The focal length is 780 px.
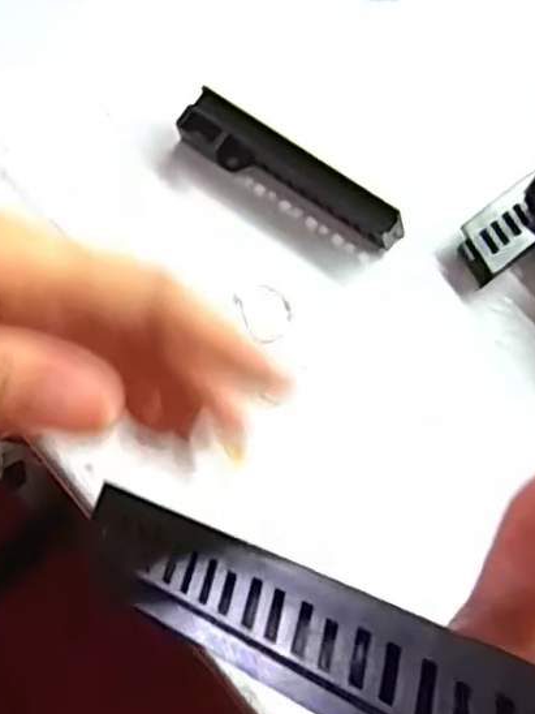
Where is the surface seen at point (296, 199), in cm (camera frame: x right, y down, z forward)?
(1.0, -6.5, 32.7)

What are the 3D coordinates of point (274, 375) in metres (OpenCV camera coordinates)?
(0.001, 0.005, 0.213)

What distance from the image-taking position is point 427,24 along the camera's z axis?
38.3cm

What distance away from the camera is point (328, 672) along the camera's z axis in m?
0.15

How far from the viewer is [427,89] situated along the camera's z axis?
0.39 meters

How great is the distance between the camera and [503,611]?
14.4 cm

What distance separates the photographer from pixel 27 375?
0.536 feet

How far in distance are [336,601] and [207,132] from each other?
0.701 ft

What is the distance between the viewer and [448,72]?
392 mm

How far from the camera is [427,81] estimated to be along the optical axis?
391 mm

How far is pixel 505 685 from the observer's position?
0.436ft

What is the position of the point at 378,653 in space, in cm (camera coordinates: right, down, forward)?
(1.8, 5.2, 14.5)

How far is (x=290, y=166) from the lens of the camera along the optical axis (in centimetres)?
31.5
